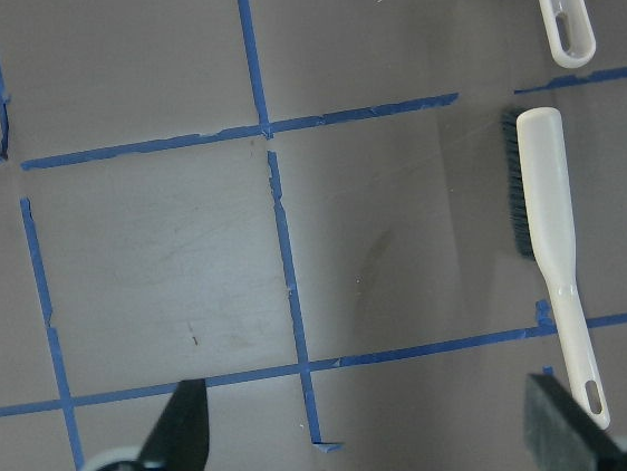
Query: How far apart sideways are the gripper tips and the brush at column 540, row 202, and in what direction? Roughly is fine. Spell it out.
Result: Seven inches right.
Query: Question for the scene: gripper goes 16 inches ahead in its facing direction — is the brush at column 540, row 202 still beyond it?
Result: No.
Query: The brush at column 540, row 202: how far above or below the gripper axis, as the wrist camera sees it? Roughly is fine. Spell it out.
Result: One inch up.
